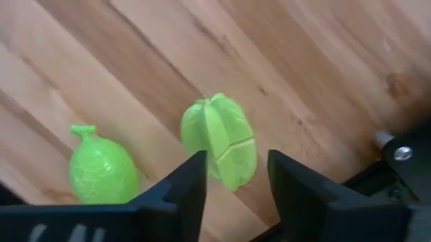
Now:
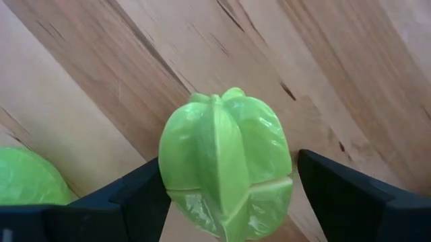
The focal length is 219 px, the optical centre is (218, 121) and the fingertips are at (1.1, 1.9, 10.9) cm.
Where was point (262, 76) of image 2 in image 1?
[244, 81]
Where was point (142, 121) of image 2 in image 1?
[170, 110]
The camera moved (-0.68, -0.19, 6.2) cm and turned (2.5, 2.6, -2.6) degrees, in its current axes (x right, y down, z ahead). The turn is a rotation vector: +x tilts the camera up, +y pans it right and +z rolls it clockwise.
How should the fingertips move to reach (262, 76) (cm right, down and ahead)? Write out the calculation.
Match in image 1: (244, 81)
Lens distortion: small
Without the rotation = (244, 81) rotated by (-2.5, -2.6, 2.6) degrees = (235, 92)
Shift in x = 235 - 262 = -27 px
Pixels from centre = 235 - 218 = 17 px
Depth = (focal length * move right - pixels from centre * move ahead) / shift = (219 * (-0.68) - 17 * 6.2) / (-27) = (-148.92 - 105.4) / (-27) = -254.32 / (-27) = 9.4 cm
Right of the camera = (x - centre x) * depth / focal length = (262 - 218) * 9.4 / 219 = 1.9 cm
Down from the camera = (y - centre y) * depth / focal length = (76 - 121) * 9.4 / 219 = -1.9 cm
Offset = (right, down, depth) - fingertips = (1.9, -1.9, 9.4) - (1.1, 1.9, 10.9) = (0.8, -3.8, -1.5) cm
Would closing now pinch that exact spot? no
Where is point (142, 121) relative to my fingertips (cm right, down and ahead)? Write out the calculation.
Match in image 1: (170, 110)
Lens distortion: small
Without the rotation = (170, 110) rotated by (-2.5, -2.6, 2.6) degrees = (160, 117)
Shift in x = 160 - 142 = 18 px
Pixels from centre = 160 - 218 = -58 px
Depth = (focal length * move right - pixels from centre * move ahead) / shift = (219 * (-0.68) - (-58) * 6.2) / 18 = (-148.92 - (-359.6)) / 18 = 210.68 / 18 = 11.7 cm
Right of the camera = (x - centre x) * depth / focal length = (142 - 218) * 11.7 / 219 = -4.1 cm
Down from the camera = (y - centre y) * depth / focal length = (121 - 121) * 11.7 / 219 = 0.0 cm
Offset = (right, down, depth) - fingertips = (-4.1, 0.0, 11.7) - (1.1, 1.9, 10.9) = (-5.2, -1.9, 0.8) cm
Would closing now pinch that exact spot? no
